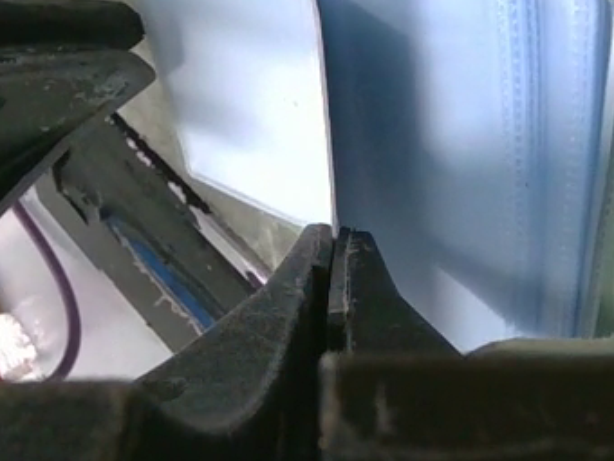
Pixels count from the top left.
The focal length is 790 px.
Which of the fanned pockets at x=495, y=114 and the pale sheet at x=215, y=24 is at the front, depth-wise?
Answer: the fanned pockets
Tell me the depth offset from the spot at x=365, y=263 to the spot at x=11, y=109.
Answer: 71 mm
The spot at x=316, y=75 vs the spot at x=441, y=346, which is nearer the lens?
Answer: the spot at x=441, y=346
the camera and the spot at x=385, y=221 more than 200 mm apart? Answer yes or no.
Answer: no
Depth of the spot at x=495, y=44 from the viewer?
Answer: 115 mm
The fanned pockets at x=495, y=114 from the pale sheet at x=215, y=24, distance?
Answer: 85 mm
